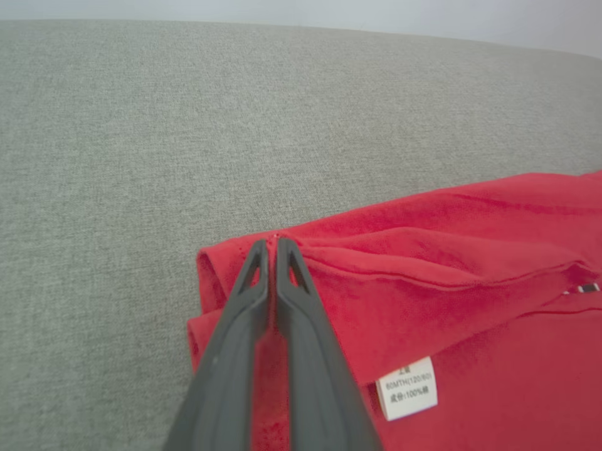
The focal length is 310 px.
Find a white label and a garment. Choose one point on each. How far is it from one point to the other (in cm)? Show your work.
White label: pixel (407, 386), depth ≈ 11.2 cm
Garment: pixel (446, 267), depth ≈ 12.9 cm
Offset in the image plane ≈ 4.8 cm
Depth offset = 12.9 - 11.2 = 1.7 cm
Distance = sqrt(offset in the image plane^2 + depth offset^2) = sqrt(4.8^2 + 1.7^2) = 5.1 cm
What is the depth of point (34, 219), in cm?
13.6
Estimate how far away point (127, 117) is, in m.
0.18
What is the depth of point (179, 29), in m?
0.25
